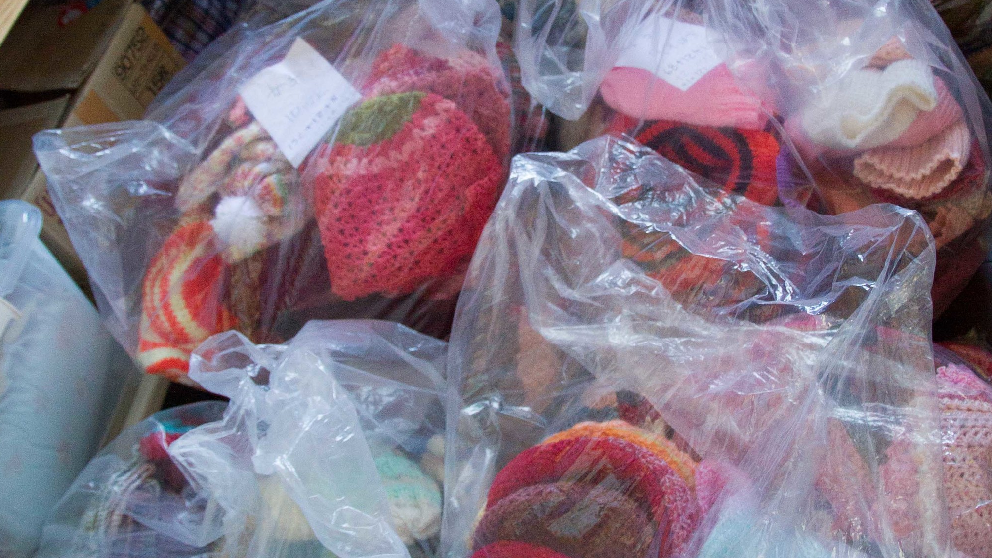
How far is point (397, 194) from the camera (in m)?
0.994
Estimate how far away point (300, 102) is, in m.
1.061
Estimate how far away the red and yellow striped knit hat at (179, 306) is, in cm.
103.4
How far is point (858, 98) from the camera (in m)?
0.935
